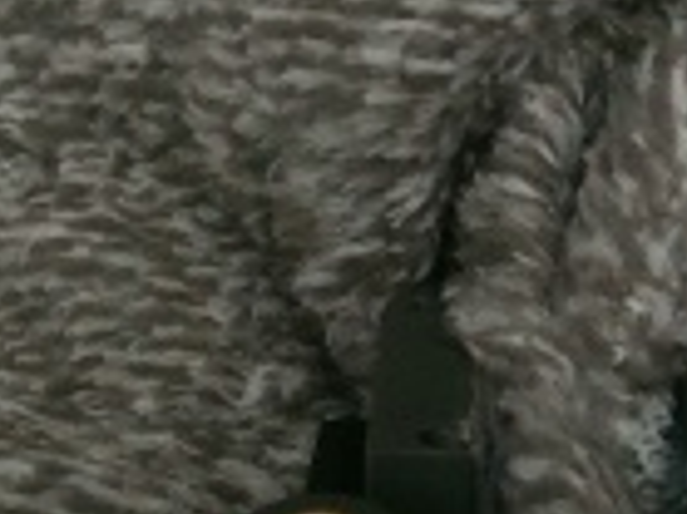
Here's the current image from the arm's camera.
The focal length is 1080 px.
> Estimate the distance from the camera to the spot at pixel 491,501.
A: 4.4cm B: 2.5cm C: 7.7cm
C
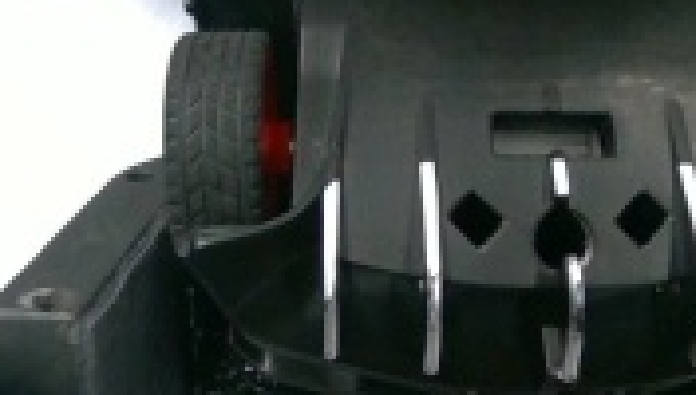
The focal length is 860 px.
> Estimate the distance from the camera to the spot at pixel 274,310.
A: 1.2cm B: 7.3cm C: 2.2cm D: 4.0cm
B
